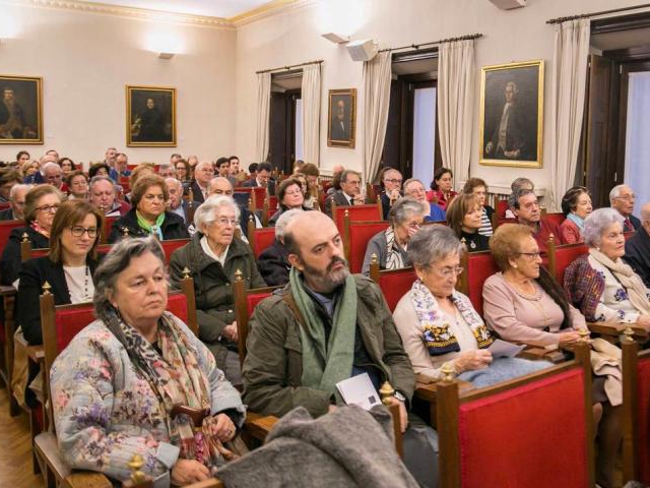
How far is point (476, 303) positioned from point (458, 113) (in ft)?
21.5

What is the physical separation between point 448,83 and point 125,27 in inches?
334

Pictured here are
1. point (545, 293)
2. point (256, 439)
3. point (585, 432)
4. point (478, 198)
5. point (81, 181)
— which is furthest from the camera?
point (81, 181)

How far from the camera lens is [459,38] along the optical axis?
9.84 meters

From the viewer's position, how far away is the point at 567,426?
2.03 metres

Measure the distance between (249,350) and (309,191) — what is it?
662 cm

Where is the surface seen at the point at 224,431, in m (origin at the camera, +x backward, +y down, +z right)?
(-2.40, 0.64, -0.34)

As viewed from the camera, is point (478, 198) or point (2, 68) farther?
point (2, 68)

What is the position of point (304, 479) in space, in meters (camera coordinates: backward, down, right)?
(-1.33, 0.45, -0.04)

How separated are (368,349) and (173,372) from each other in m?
0.76

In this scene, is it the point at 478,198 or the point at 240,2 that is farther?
the point at 240,2

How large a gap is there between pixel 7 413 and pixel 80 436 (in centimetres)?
265

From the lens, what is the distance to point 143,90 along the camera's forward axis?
15.6m

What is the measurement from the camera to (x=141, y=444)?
7.04 ft

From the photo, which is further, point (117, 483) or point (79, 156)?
point (79, 156)

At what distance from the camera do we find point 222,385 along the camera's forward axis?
256 centimetres

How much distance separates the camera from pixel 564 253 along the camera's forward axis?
4.48 metres

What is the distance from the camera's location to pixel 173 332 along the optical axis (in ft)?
8.13

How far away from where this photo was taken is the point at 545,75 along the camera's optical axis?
8.71 m

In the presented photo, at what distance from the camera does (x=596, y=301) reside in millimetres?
4152

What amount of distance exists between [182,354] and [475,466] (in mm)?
1120

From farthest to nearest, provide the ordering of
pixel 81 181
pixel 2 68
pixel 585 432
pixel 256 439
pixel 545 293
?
pixel 2 68, pixel 81 181, pixel 545 293, pixel 256 439, pixel 585 432

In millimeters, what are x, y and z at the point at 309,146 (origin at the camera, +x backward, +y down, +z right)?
(-13695, -1903, -309)
